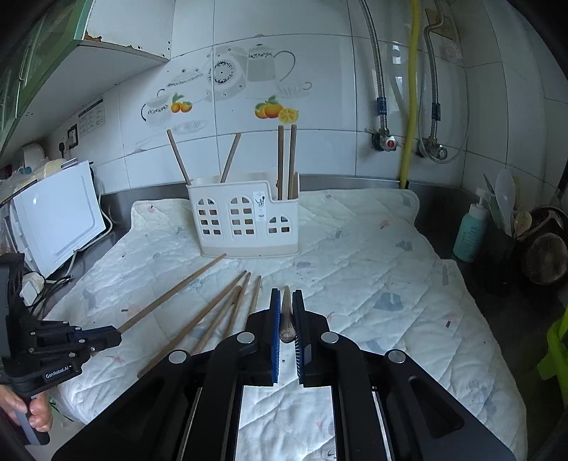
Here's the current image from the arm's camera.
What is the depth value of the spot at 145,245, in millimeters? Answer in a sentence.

Measured from the camera, the spot at 145,245 is 458 millimeters away.

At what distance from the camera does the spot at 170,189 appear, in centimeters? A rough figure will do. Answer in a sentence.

The camera sees the spot at 170,189 at a depth of 52 centimeters.

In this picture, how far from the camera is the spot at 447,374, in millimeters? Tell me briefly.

The spot at 447,374 sits 160 millimeters from the camera.

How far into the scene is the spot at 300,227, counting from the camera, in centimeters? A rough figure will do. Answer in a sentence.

In this image, the depth of the spot at 300,227 is roughly 50 centimeters.

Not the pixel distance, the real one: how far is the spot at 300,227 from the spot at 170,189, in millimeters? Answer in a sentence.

The Euclidean distance from the spot at 300,227 to the spot at 170,189 measures 363 millimeters.

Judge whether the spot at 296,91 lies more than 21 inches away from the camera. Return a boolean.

False

